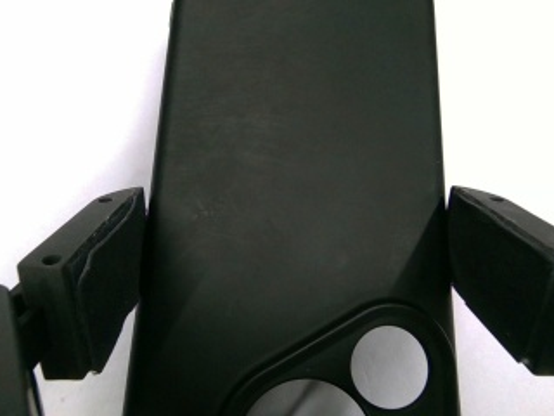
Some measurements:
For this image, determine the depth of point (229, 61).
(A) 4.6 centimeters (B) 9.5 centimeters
(B)
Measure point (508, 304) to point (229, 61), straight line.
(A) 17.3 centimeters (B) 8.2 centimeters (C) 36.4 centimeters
(B)
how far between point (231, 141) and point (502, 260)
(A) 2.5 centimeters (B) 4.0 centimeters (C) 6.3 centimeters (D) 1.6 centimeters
(C)
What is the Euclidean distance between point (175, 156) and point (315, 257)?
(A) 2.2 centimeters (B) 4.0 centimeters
(B)
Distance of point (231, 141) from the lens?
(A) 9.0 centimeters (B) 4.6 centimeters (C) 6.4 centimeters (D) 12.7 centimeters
(A)
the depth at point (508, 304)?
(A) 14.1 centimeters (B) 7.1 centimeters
(B)
